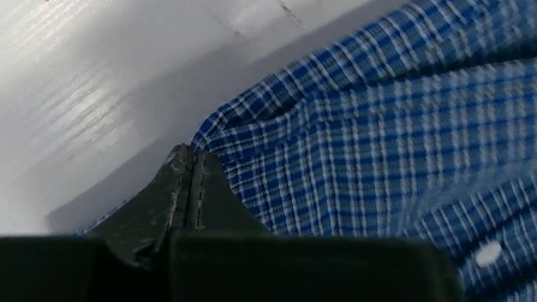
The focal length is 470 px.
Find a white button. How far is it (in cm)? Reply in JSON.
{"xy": [491, 250], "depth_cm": 20.5}
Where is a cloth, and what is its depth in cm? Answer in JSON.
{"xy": [443, 126], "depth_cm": 18.3}
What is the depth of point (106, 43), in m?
0.182
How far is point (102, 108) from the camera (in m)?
0.188
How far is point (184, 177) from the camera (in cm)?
11.7
